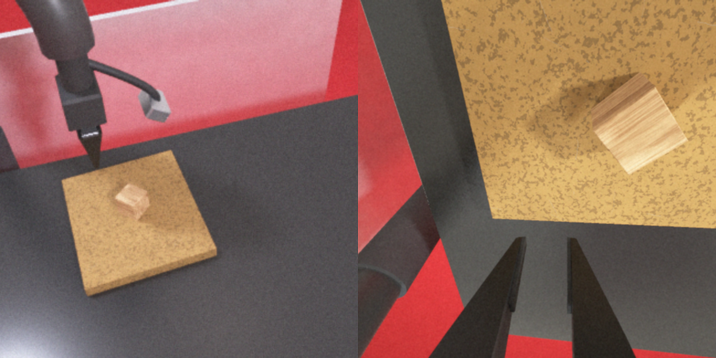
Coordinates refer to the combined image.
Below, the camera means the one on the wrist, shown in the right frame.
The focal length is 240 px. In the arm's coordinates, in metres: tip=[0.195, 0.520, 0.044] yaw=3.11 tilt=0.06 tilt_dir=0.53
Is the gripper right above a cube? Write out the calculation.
Cube: pixel (636, 124)
Where the gripper would land: (558, 161)
Error right in the image ≈ 0.049 m
Error up in the image ≈ 0.051 m
Image right, in the arm's axes = (cos(yaw), sin(yaw)) = (cos(3.11), sin(3.11)) = (-1.000, 0.032)
Image up, in the arm's axes = (-sin(yaw), cos(yaw)) = (-0.032, -1.000)
Move = error right * image right + error up * image up = 0.049 * (-1.000, 0.032) + 0.051 * (-0.032, -1.000) = (-0.051, -0.049) m
Goal = tip + move = (0.195, 0.520) + (-0.051, -0.049) = (0.144, 0.471) m
Distance to move = sqrt((-0.051)^2 + (-0.049)^2) = 0.071 m
Lined up (within 0.02 m)? 0.071 >= 0.02, so no
